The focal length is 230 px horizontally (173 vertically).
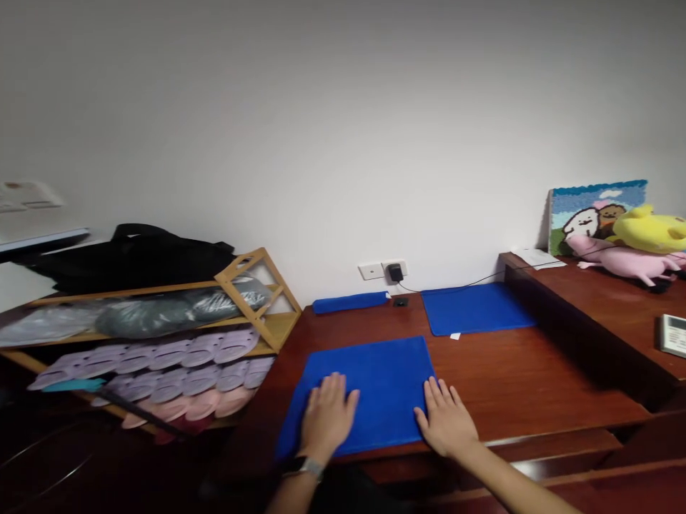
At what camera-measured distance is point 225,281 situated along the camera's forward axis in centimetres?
67.1

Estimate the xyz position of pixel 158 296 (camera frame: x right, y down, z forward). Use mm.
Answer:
(-495, 147, 825)

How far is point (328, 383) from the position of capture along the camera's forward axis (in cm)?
56.3

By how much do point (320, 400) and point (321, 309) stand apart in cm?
44.5

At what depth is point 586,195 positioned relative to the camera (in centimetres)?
56.1

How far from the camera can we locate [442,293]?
824 mm

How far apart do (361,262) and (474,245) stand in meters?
0.437

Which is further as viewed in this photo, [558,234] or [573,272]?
[558,234]

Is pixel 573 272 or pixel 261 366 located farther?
pixel 261 366

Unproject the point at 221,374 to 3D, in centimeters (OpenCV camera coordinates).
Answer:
(-41.5, 56.7, 99.8)

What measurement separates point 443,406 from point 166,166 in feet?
5.351

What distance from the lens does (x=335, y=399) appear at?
518 mm

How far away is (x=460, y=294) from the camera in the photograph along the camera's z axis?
0.788 m

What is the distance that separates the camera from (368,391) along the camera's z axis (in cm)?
53.6

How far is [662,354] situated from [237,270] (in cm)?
93.8

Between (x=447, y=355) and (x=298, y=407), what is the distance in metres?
0.377

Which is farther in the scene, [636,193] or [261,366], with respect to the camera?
[261,366]

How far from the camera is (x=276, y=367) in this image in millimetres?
741

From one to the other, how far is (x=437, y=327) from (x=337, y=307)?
39.5 centimetres

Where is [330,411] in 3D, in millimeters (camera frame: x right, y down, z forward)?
(-20, 415, 496)

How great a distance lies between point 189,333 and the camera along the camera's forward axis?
0.993m
